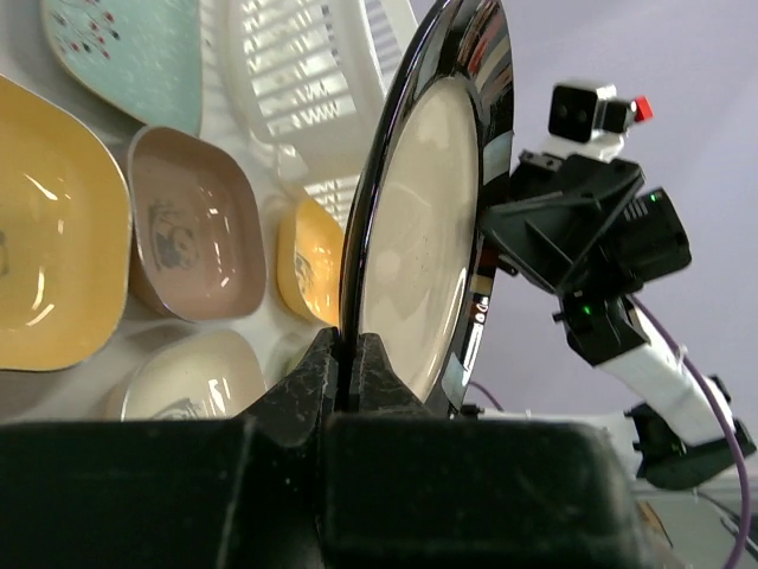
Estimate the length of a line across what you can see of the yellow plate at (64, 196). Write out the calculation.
Real span ≈ 13.9 cm
Opposite edges: (65, 113), (65, 366)
Span in the image = 366 - 113 = 253 px
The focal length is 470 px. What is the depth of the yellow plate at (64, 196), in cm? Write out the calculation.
Depth = focal length * real span / span in the image = 470 * 13.9 / 253 = 25.8 cm
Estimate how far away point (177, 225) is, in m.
0.370
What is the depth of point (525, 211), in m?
0.278
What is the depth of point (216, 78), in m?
0.459
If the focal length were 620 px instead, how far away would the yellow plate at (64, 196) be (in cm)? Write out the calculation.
Depth = focal length * real span / span in the image = 620 * 13.9 / 253 = 34.1 cm
